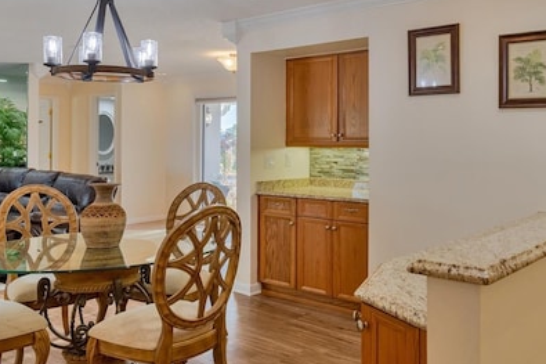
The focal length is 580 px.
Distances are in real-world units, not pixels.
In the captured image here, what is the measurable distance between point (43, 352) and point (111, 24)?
3.34 m

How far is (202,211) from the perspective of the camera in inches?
92.2

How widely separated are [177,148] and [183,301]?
243 inches

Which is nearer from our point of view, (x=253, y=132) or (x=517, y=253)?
(x=517, y=253)

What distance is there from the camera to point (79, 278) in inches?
113

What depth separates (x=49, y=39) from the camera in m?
3.29

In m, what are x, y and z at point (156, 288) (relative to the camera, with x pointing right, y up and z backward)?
(-0.46, -0.43, -2.32)

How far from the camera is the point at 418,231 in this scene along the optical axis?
3934 mm

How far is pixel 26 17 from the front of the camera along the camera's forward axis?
4864mm

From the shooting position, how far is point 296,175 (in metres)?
5.30

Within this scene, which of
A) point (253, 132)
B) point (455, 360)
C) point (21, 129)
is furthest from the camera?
point (21, 129)

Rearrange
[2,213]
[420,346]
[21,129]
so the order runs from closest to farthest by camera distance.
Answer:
[420,346] < [2,213] < [21,129]

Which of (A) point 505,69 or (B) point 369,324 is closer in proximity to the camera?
(B) point 369,324

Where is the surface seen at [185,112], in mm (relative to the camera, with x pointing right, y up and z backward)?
(-1312, 1042, -8721)

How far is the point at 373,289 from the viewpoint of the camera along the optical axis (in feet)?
6.03

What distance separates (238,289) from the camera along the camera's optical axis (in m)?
4.98

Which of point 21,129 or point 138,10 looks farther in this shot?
point 21,129

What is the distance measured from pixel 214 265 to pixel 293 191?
233 cm

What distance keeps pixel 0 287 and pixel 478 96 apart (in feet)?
13.9

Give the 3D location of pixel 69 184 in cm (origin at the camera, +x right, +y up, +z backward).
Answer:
(-211, -3, -600)

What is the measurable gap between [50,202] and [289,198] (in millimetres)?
1880

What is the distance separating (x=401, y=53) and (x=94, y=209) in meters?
2.30

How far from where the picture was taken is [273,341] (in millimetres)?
3762
